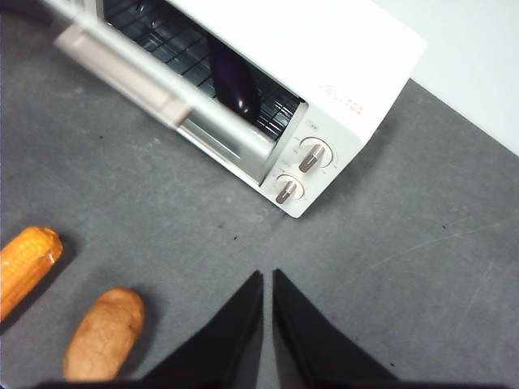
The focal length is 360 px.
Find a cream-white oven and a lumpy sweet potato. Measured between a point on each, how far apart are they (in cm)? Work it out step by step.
Cream-white oven: at (341, 57), depth ~ 37.3 cm
Lumpy sweet potato: at (105, 333), depth ~ 31.9 cm
Gap in the image plane ~ 33.9 cm
Depth gap = 37.3 - 31.9 = 5.4 cm
Distance = sqrt(gap in the image plane**2 + depth gap**2) = sqrt(33.9**2 + 5.4**2) = 34.3 cm
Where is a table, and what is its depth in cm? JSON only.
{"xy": [389, 267], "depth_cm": 52.2}
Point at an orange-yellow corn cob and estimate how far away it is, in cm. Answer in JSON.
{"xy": [24, 259], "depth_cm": 33.7}
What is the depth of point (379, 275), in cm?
51.1
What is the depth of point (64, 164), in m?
0.439
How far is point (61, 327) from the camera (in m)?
0.361
